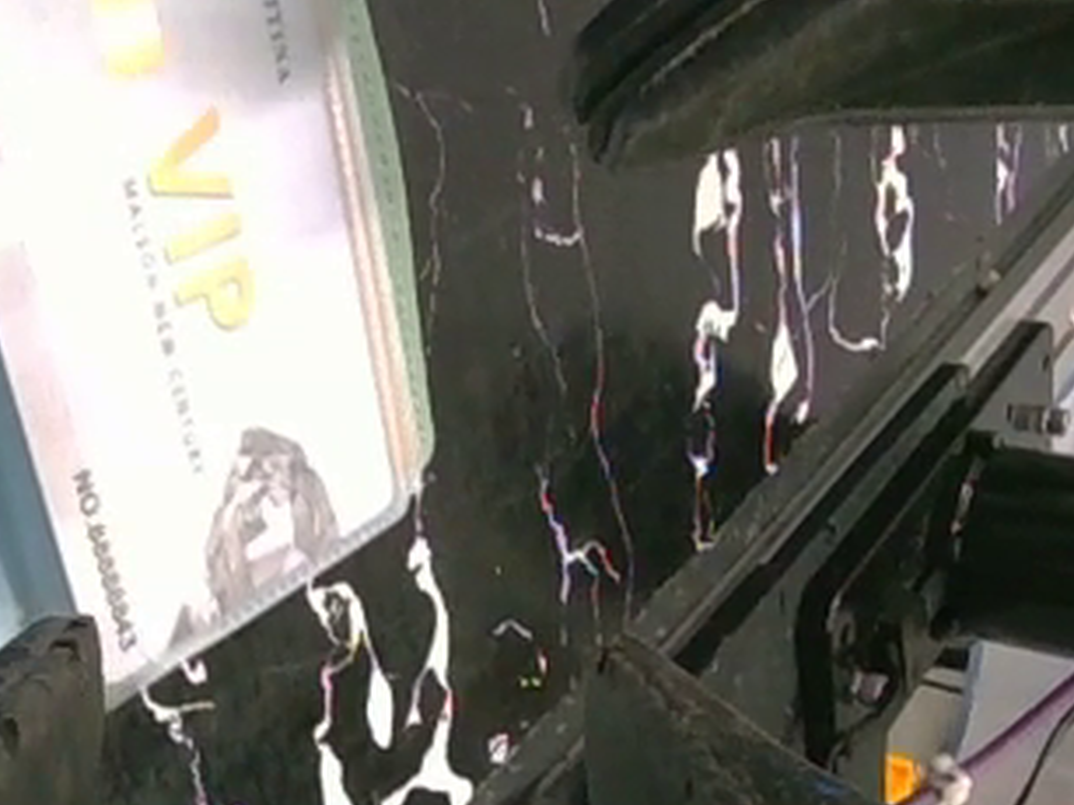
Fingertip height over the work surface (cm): 6.1
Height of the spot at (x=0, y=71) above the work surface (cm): 1.7
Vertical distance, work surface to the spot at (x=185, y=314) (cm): 1.9
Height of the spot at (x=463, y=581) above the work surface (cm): 0.0
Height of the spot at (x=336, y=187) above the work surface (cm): 2.0
